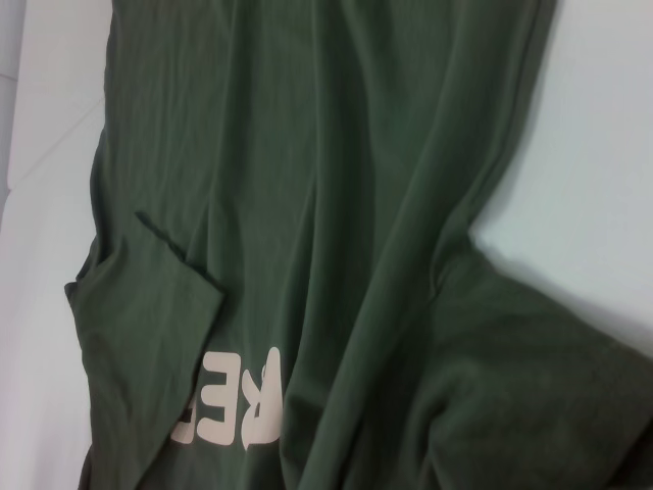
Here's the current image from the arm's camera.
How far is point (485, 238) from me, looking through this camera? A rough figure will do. Approx. 26 cm
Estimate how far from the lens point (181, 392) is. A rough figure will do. Approx. 41 cm
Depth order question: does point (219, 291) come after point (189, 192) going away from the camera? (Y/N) N
